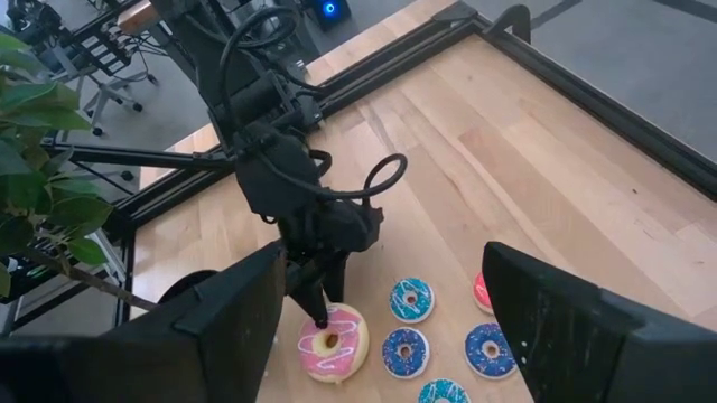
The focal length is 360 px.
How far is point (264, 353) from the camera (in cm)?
8.6
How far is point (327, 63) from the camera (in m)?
0.748
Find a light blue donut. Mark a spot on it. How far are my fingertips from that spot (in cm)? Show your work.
Where the fingertips would meet: at (392, 263), depth ≈ 10.9 cm
Light blue donut: at (411, 287), depth ≈ 40.3 cm
Ahead = object depth − fingertip depth = 40.3 − 10.9 = 29.4 cm
Right of the fingertips ≈ 5.0 cm
Down from the fingertips ≈ 7.7 cm
Straight-line distance = √(ahead² + right² + down²) = √(29.4² + 5.0² + 7.7²) = 30.8 cm
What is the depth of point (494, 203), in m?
0.438
